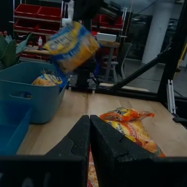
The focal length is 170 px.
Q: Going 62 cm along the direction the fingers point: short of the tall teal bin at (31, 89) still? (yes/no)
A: No
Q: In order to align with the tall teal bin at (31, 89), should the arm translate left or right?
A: Left
